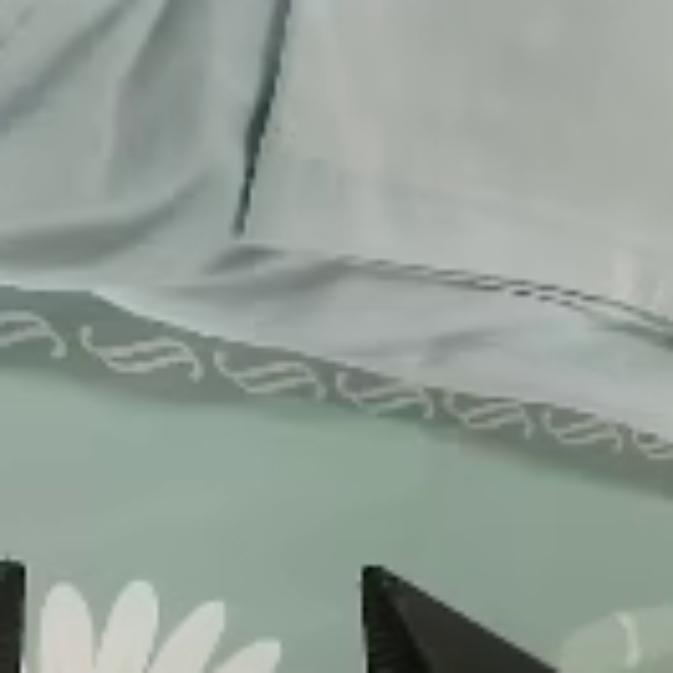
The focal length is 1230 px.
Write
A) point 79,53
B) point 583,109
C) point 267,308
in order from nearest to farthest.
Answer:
point 79,53, point 267,308, point 583,109

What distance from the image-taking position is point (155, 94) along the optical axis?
268mm

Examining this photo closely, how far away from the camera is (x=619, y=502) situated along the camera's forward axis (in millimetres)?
366

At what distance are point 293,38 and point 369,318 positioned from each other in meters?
0.070

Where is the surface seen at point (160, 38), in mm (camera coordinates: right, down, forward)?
(-38, -64, 267)

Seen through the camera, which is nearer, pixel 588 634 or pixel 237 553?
pixel 237 553

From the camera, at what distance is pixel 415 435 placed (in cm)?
32.2

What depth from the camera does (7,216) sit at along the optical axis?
0.835 ft

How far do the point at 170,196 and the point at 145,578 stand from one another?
3.53 inches

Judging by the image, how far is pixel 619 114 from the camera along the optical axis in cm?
34.0

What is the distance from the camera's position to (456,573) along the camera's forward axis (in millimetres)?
337

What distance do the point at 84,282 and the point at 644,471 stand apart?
18.6cm

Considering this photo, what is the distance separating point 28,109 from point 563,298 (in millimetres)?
157

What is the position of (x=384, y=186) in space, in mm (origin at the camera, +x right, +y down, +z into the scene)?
(12, -36, 304)

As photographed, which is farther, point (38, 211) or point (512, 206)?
point (512, 206)

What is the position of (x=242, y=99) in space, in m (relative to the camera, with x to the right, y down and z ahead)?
(-0.021, -0.053, 0.280)

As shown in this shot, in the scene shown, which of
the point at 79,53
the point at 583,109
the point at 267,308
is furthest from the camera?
the point at 583,109

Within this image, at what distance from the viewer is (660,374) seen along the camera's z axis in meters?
0.365

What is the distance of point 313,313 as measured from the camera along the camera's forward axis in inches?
11.76

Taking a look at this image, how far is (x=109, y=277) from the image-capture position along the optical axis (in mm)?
269

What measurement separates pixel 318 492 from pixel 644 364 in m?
0.111

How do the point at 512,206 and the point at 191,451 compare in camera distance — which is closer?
the point at 191,451
